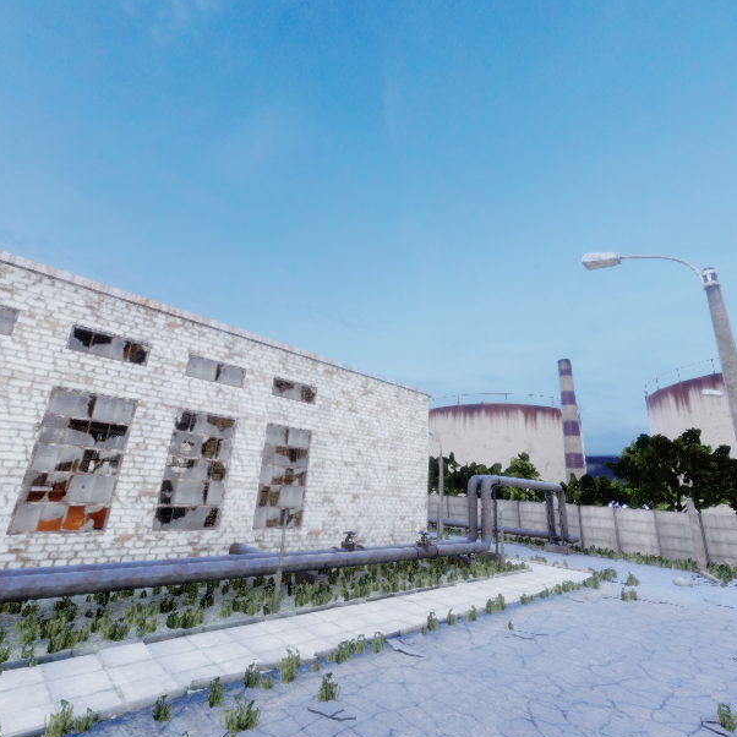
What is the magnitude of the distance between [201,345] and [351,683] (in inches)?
589

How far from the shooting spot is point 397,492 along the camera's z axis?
26.1 metres

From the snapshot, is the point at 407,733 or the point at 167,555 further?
the point at 167,555

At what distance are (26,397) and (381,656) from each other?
1466cm

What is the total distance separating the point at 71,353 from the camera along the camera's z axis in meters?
15.2

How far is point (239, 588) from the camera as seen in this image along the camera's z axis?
14458 millimetres

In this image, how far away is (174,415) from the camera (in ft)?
57.1

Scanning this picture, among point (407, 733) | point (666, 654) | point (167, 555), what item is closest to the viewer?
point (407, 733)

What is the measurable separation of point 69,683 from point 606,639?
46.7 ft

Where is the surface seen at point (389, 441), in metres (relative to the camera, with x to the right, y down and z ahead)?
(1.43, 4.92, 26.43)

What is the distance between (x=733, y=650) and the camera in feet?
39.9

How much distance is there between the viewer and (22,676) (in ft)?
26.2

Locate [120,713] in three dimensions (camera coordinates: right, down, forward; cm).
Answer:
(-430, 598, 690)

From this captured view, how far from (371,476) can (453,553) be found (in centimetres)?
635

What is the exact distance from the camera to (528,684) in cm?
905

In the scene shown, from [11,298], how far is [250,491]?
1230 centimetres

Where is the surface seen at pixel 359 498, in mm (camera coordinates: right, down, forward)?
(-563, 7884, 23776)

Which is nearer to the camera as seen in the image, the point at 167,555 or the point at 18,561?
the point at 18,561

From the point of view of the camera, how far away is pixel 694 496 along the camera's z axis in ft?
107

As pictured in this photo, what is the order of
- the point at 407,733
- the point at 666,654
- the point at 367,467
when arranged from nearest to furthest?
1. the point at 407,733
2. the point at 666,654
3. the point at 367,467

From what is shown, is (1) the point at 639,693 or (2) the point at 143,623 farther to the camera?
(2) the point at 143,623

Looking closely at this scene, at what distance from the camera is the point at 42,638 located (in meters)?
9.73

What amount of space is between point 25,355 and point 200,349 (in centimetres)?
632
